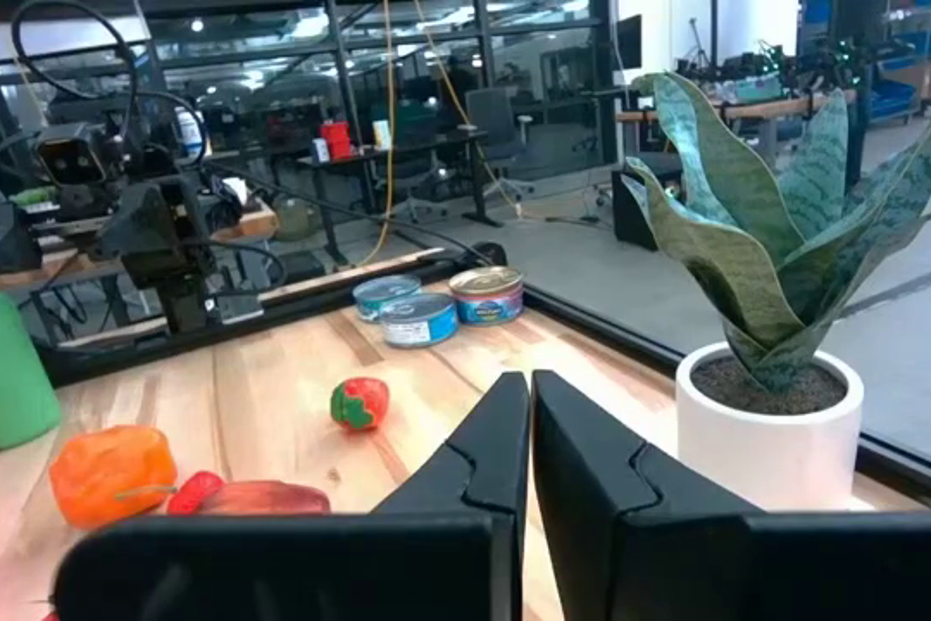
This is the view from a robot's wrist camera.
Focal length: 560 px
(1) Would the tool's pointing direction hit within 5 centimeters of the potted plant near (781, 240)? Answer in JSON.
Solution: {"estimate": false}
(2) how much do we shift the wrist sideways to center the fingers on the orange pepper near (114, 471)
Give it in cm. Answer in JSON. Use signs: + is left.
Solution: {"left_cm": 25.7}
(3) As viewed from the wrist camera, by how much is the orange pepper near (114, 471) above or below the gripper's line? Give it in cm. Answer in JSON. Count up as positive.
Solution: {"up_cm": -17.6}
